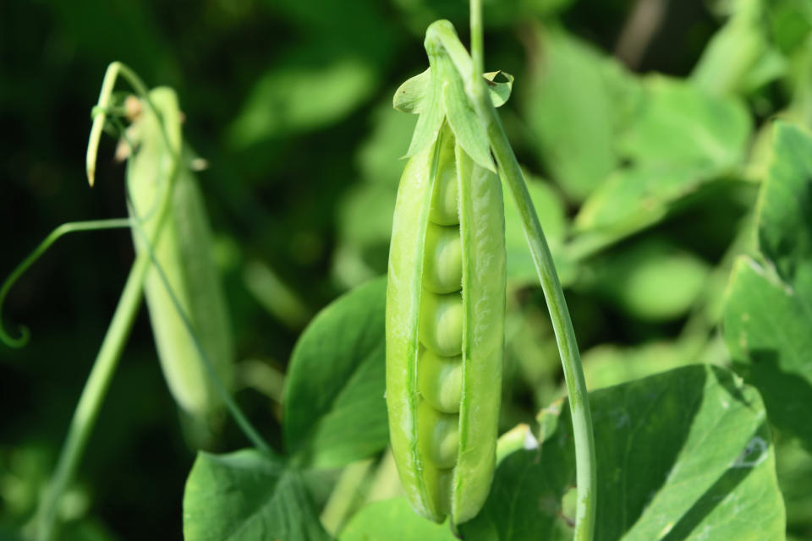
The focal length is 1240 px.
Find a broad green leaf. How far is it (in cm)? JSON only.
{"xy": [338, 383], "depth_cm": 22.6}
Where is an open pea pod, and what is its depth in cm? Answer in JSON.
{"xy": [447, 310], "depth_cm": 17.5}
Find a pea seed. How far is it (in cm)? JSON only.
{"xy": [442, 259], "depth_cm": 17.1}
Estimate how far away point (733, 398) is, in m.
0.200
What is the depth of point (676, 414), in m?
0.203
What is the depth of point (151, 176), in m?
0.231
